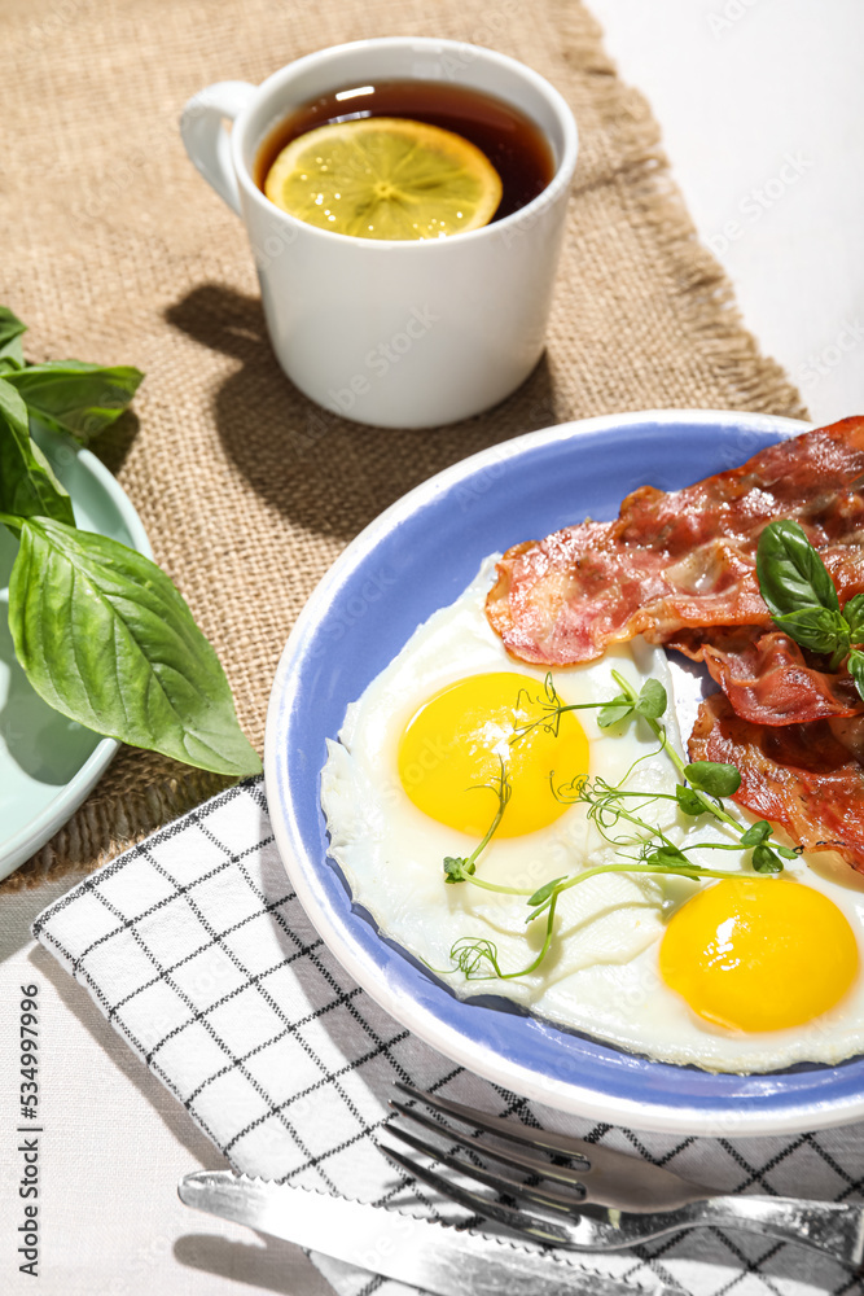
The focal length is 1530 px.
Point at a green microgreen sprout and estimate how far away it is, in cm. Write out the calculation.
Position in the image: (615, 821)
Opposite edges: (450, 953), (714, 761)
Apparent size = √((714 - 450)² + (953 - 761)²) = 326 px
Actual size ≈ 7.1 cm
Depth = focal length × actual size / apparent size = 1530 × 7.1 / 326 = 33.3 cm
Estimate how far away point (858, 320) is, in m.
0.457
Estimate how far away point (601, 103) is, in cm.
50.2
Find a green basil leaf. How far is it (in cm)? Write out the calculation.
Position in the image: (121, 649)
Opposite edges: (22, 525), (242, 774)
Apparent size = √((242 - 22)² + (774 - 525)²) = 332 px
Actual size ≈ 7.5 cm
Depth = focal length × actual size / apparent size = 1530 × 7.5 / 332 = 34.6 cm
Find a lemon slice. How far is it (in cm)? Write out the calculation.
Position in the image: (384, 179)
Opposite edges: (267, 174), (500, 187)
Apparent size = √((500 - 267)² + (187 - 174)²) = 233 px
Actual size ≈ 6.1 cm
Depth = focal length × actual size / apparent size = 1530 × 6.1 / 233 = 40.1 cm
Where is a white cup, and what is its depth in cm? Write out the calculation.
Position in the image: (394, 289)
Opposite edges: (289, 64), (483, 406)
Apparent size = √((483 - 289)² + (406 - 64)²) = 393 px
Actual size ≈ 10.3 cm
Depth = focal length × actual size / apparent size = 1530 × 10.3 / 393 = 40.1 cm
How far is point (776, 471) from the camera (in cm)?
37.0
